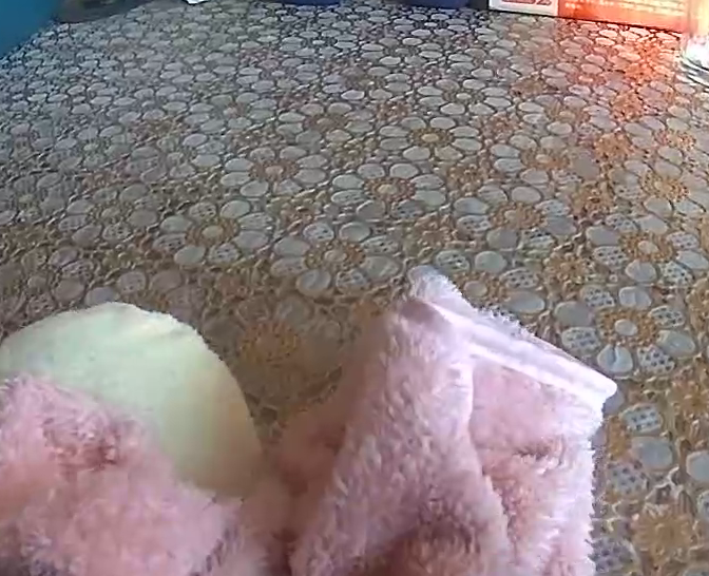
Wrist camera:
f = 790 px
| pixel (366, 369) range from camera | 139 mm |
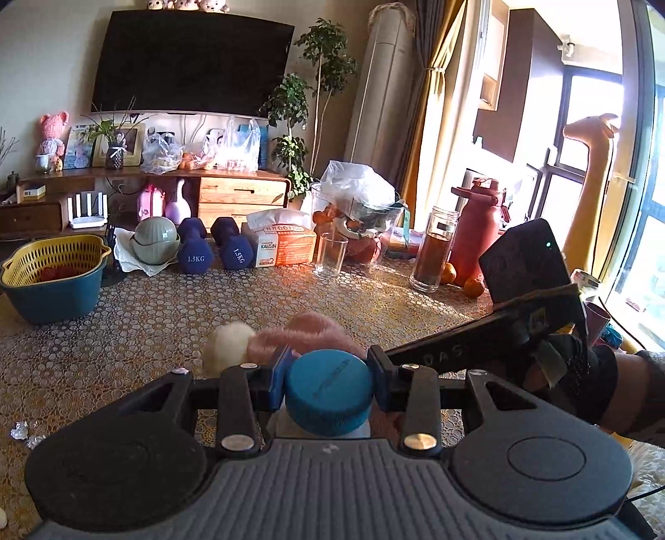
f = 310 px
| pixel (324, 201) range from camera | 669 mm |
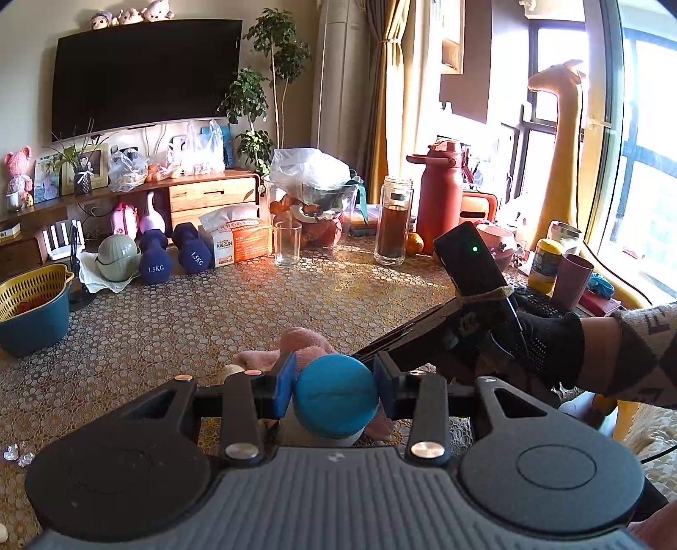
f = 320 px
| pixel (207, 70) range from camera | 1463 mm |
